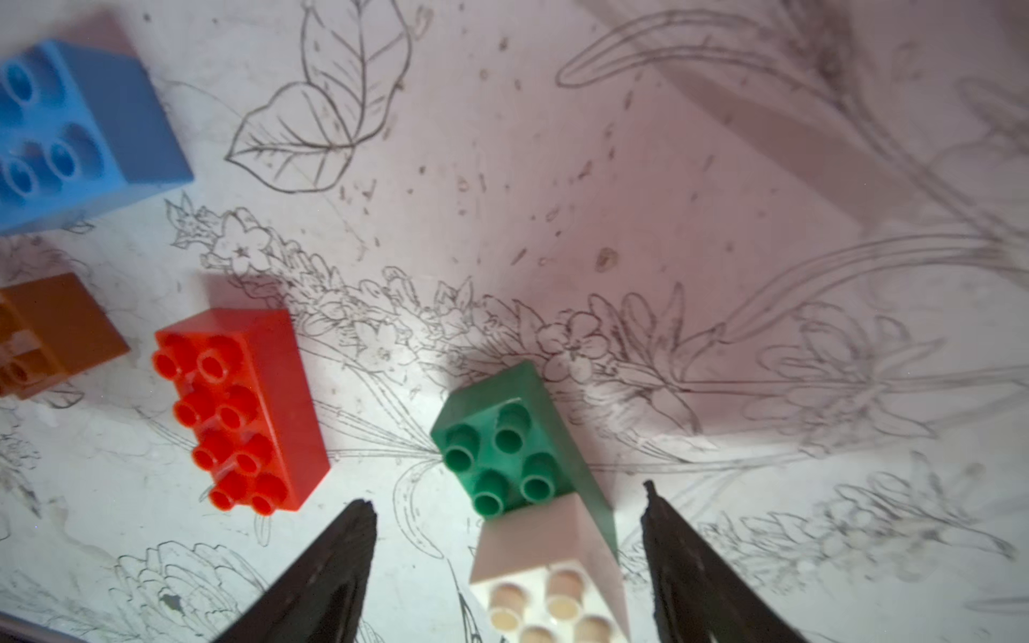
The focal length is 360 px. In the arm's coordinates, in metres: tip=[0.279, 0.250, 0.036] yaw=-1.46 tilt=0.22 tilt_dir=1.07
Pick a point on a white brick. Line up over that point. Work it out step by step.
White brick: at (549, 578)
Where the gripper would land: (513, 496)
Offset right in the picture ≈ 0.011 m
Offset up in the picture ≈ -0.006 m
Picture right, in the arm's axes = (cos(yaw), sin(yaw)) = (cos(-1.46), sin(-1.46)) = (0.111, -0.994)
Picture up, in the arm's axes = (-sin(yaw), cos(yaw)) = (0.994, 0.111)
Move = offset right × picture right + offset up × picture up = 0.011 × (0.111, -0.994) + (-0.006) × (0.994, 0.111) = (-0.005, -0.012) m
Goal = tip + move = (0.279, 0.250) + (-0.005, -0.012) = (0.274, 0.238) m
Distance to move = √((-0.005)² + (-0.012)²) = 0.013 m
Lined up to begin with (within 0.02 m)? 0.013 < 0.02, so yes
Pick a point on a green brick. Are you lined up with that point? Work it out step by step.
Green brick: at (500, 445)
Where the gripper would land: (513, 496)
Offset right in the picture ≈ -0.004 m
Offset up in the picture ≈ 0.018 m
Picture right, in the arm's axes = (cos(yaw), sin(yaw)) = (cos(-1.46), sin(-1.46)) = (0.111, -0.994)
Picture up, in the arm's axes = (-sin(yaw), cos(yaw)) = (0.994, 0.111)
Move = offset right × picture right + offset up × picture up = -0.004 × (0.111, -0.994) + 0.018 × (0.994, 0.111) = (0.017, 0.006) m
Goal = tip + move = (0.279, 0.250) + (0.017, 0.006) = (0.296, 0.256) m
Distance to move = √(0.017² + 0.006²) = 0.018 m
Lined up (within 0.02 m)? 0.018 < 0.02, so yes
